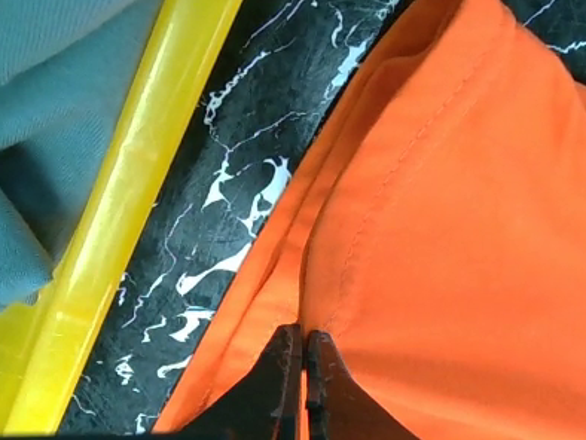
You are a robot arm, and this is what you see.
Estimate how far from the lens the point at (142, 24) is. Tell me briefly.

Looks like 0.111 m.

what is the distance from camera to the point at (473, 347) minus the distance to the point at (2, 81)
Tell me briefly.

Estimated 0.086 m.

Looking at this photo, what's the depth of the point at (182, 173)? Tell me briefly.

About 0.182 m from the camera.

For this image, is the camera closer to the point at (503, 124) or not, when compared with the point at (203, 350)? Write 1 for yes and 0 for no.

1

what is distance between the point at (503, 124) and the point at (2, 81)
Tell me briefly.

roughly 0.125 m

